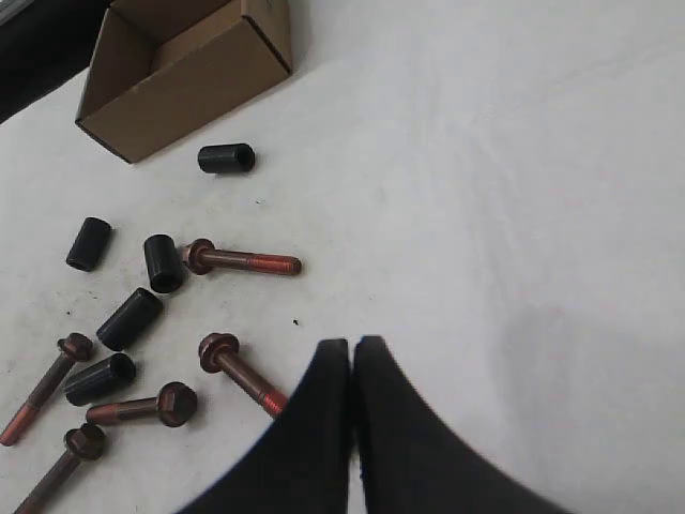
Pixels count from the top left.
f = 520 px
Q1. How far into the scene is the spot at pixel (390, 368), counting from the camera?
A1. Approx. 10.5 centimetres.

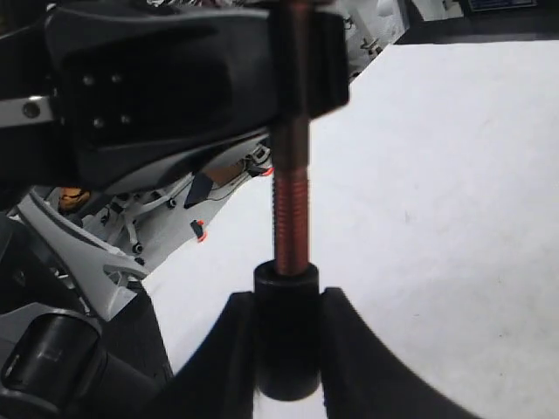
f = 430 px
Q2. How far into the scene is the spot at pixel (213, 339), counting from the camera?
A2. Approx. 9.0 centimetres.

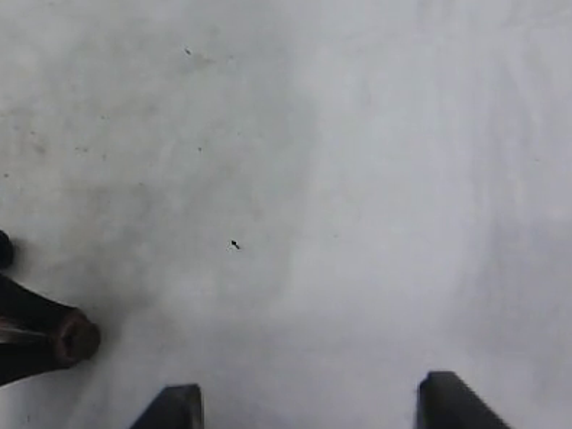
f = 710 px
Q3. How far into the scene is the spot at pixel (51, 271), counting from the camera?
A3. Approx. 29.6 centimetres.

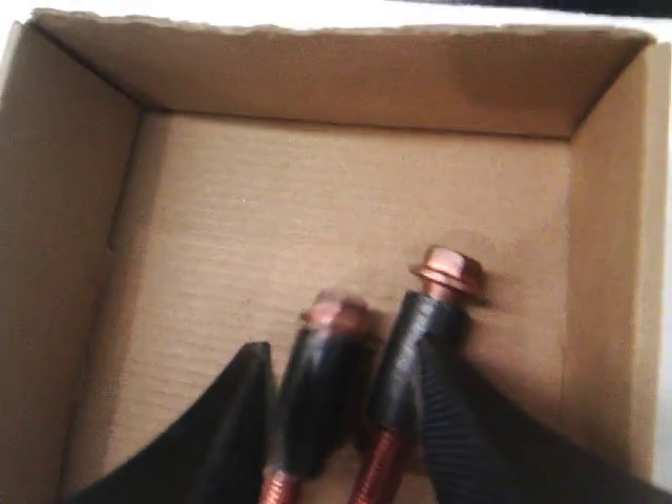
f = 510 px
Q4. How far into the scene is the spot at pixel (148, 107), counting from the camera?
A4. Approx. 16.6 centimetres.

